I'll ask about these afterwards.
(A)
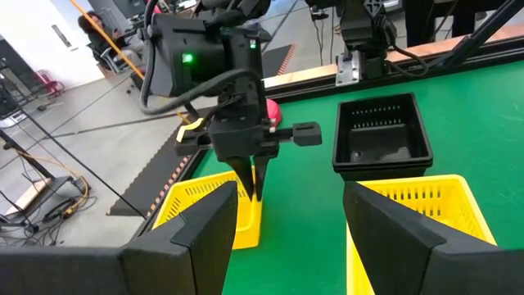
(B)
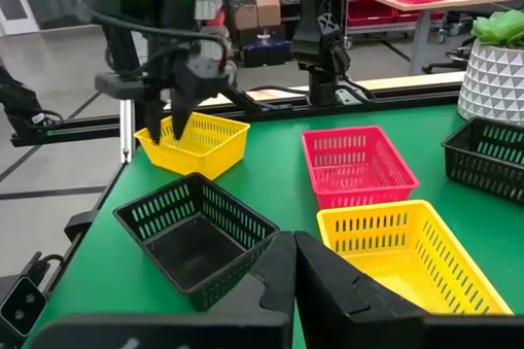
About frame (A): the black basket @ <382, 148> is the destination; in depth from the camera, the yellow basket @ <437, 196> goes farther
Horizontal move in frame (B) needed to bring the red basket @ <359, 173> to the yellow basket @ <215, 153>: left.
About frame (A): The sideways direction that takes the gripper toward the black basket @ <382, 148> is right.
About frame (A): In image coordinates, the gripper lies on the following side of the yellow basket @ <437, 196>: left.
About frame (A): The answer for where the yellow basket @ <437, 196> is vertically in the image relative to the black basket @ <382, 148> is down.
